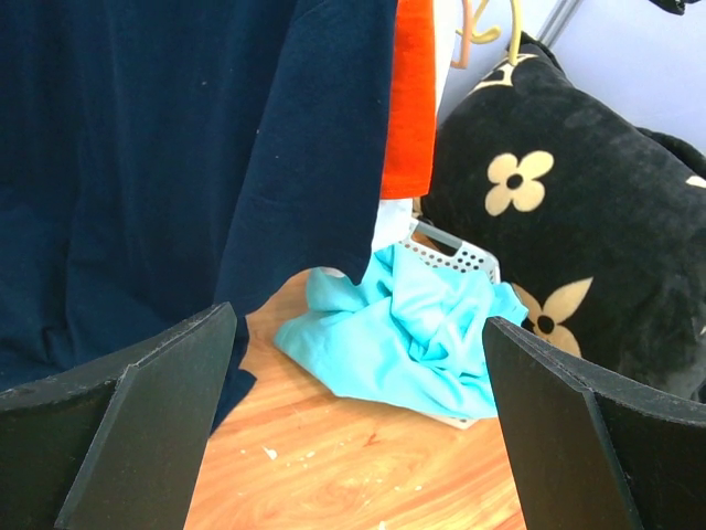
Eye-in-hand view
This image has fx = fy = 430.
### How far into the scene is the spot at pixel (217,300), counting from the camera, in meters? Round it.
It's about 0.33 meters away.

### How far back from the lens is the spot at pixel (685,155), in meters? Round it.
0.64 meters, roughly.

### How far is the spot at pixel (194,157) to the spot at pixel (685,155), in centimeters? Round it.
Around 70 centimeters, point to point.

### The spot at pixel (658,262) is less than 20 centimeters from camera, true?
Nope

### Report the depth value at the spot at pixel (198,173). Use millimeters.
Its depth is about 320 millimeters.

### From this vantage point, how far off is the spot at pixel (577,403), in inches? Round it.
Estimated at 3 inches.

